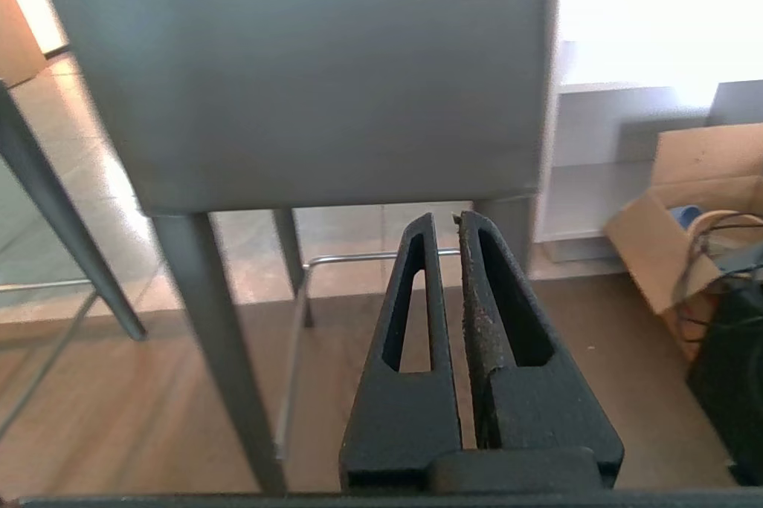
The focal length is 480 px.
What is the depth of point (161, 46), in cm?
34.3
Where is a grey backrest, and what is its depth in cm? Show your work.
Location: (298, 89)
Opposite edges: (91, 93), (545, 93)
Apparent size = 545 - 91 = 454 px
Physical size: about 35.1 cm
Distance = focal length * physical size / apparent size = 480 * 35.1 / 454 = 37.1 cm
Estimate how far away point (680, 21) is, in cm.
108.9
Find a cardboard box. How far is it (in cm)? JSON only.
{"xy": [708, 161], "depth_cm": 97.4}
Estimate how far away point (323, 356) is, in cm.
97.7
